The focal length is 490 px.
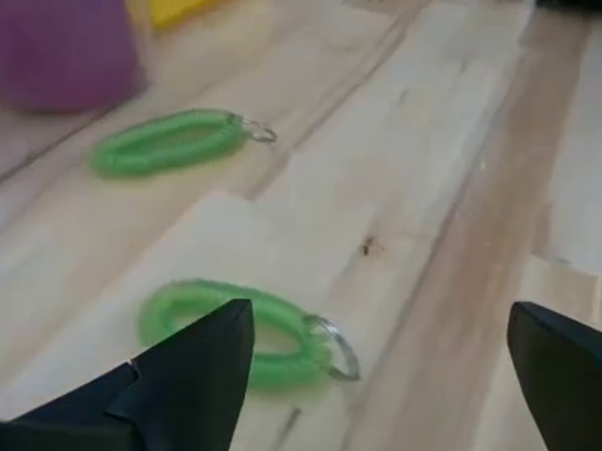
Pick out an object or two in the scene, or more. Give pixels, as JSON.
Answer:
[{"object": "green ring", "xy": [292, 369]}]

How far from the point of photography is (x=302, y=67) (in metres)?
0.29

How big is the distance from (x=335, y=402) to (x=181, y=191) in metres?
0.11

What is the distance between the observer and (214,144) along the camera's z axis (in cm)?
22.8

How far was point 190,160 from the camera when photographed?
22.4 centimetres

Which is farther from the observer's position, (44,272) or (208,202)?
(208,202)

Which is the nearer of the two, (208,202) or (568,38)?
(208,202)

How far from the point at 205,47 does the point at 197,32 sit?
21mm

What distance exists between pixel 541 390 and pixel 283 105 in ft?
0.68

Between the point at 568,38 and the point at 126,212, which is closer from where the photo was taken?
the point at 126,212

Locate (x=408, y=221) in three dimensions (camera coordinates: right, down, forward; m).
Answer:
(0.045, -0.002, 0.199)

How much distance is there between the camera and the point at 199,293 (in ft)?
0.55

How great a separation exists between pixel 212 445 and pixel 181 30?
0.30m

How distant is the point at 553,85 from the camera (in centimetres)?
28.2

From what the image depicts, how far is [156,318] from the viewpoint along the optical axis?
0.16 meters

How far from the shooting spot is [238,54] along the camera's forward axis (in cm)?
30.1

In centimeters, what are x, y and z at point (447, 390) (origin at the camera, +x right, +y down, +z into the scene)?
(4.6, 5.2, 14.6)

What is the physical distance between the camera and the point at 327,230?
0.640ft
